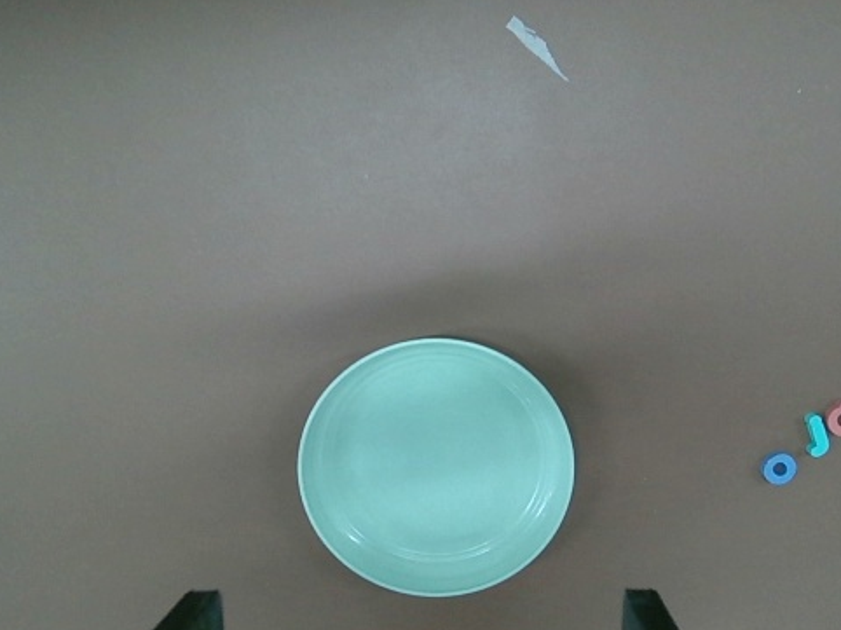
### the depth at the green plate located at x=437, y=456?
50.8 cm

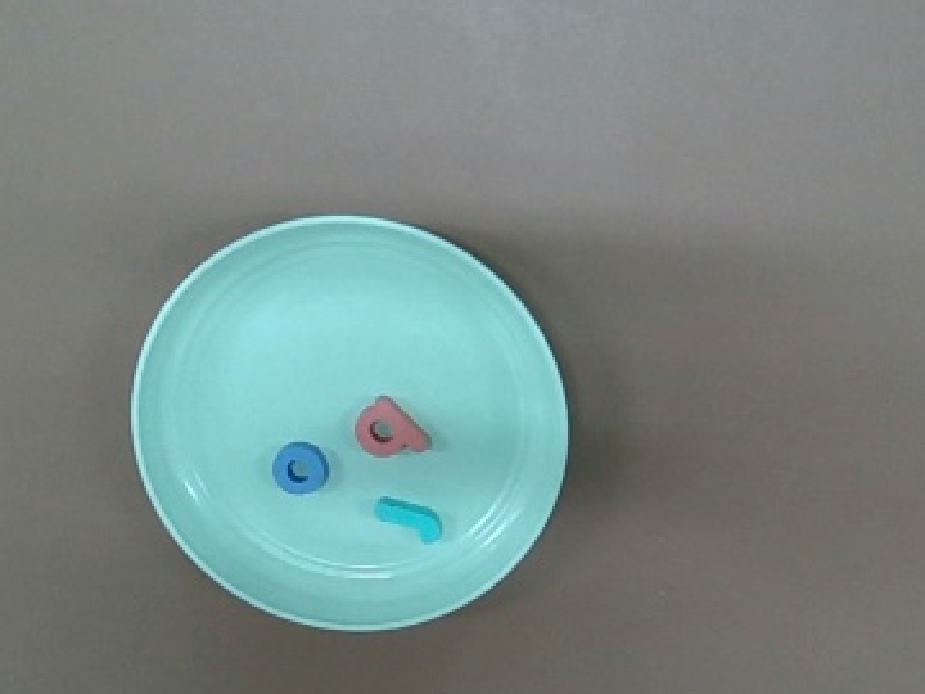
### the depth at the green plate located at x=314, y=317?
46.2 cm

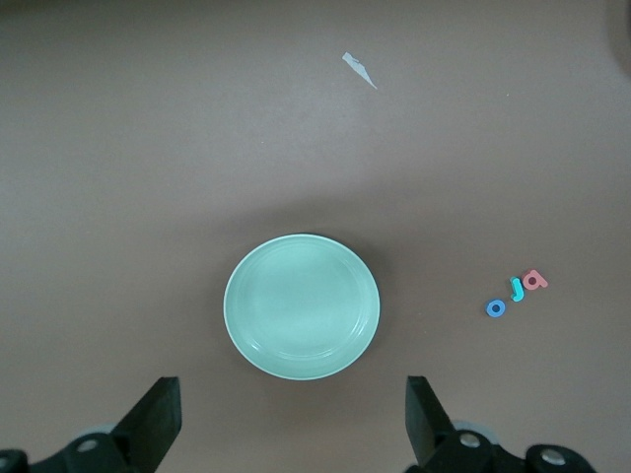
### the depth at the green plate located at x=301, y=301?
50.7 cm

